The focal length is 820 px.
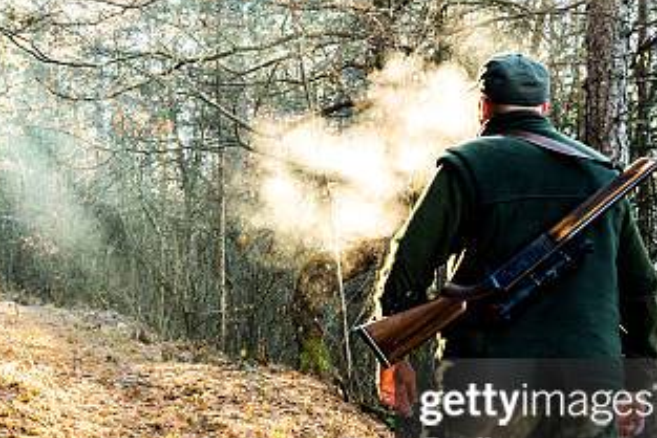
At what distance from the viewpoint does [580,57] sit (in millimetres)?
8276

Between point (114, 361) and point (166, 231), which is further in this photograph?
point (166, 231)

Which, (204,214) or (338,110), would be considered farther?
(204,214)

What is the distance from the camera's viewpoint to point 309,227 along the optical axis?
35.0 feet

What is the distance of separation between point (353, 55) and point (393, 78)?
1199 millimetres

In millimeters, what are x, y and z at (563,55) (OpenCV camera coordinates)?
(2641, -1827, 9628)

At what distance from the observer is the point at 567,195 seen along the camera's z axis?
2824mm

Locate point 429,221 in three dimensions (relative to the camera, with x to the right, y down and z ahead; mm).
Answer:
(336, 11, 2785)

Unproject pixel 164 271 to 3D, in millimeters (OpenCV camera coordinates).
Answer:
(-4075, 1307, 20036)

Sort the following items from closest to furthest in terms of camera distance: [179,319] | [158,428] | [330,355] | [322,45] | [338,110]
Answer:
[158,428] → [322,45] → [338,110] → [330,355] → [179,319]

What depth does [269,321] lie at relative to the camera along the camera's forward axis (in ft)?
56.0

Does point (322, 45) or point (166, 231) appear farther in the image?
point (166, 231)

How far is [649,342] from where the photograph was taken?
3066mm

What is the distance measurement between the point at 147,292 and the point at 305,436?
1652 cm

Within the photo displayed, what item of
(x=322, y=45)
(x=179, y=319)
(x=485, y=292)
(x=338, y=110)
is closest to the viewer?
(x=485, y=292)

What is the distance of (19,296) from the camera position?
2670cm

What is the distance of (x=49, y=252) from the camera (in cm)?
2948

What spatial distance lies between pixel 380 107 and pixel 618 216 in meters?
6.15

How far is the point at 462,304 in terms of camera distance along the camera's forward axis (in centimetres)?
273

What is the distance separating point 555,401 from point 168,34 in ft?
48.8

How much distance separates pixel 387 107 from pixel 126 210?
17.0 meters

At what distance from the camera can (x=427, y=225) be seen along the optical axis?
2.79 m

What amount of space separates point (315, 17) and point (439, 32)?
3353mm
